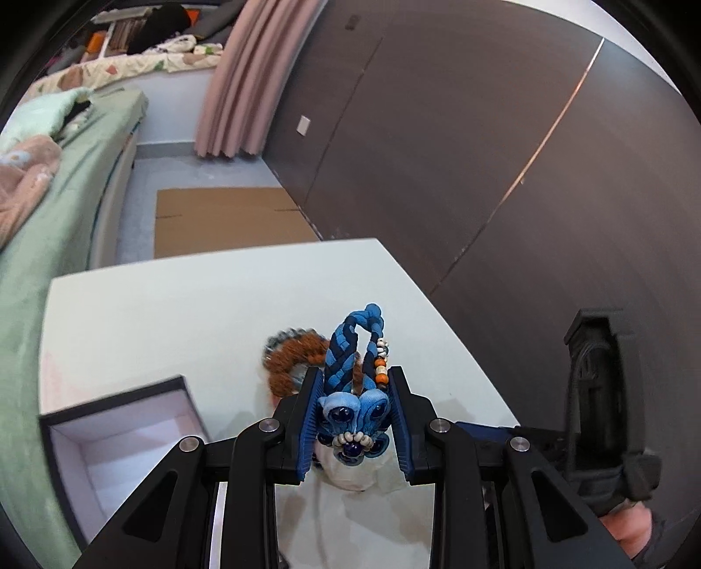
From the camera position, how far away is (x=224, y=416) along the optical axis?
16.7cm

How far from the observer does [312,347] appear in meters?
0.209

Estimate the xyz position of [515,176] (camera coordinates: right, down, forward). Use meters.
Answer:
(0.381, -0.299, 0.494)

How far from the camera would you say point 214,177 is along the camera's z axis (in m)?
1.162

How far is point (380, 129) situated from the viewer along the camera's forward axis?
0.771 meters

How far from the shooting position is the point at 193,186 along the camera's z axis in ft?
3.444

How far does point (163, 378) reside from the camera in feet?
0.526

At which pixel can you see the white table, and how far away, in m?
[175,306], 0.201 m

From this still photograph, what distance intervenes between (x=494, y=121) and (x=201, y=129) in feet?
4.496

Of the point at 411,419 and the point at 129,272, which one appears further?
the point at 129,272

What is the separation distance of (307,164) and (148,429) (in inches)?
48.74

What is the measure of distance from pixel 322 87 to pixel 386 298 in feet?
3.893

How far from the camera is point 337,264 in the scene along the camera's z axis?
0.327m

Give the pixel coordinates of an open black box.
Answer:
(122, 442)

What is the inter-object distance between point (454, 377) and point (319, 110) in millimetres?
1229

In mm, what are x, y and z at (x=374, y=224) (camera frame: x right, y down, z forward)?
(73, -269, 878)

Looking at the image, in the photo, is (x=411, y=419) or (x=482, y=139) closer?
(x=411, y=419)

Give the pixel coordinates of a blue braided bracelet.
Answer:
(350, 363)

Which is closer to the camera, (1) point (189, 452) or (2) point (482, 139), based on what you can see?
(1) point (189, 452)

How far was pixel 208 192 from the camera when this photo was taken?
1.064m
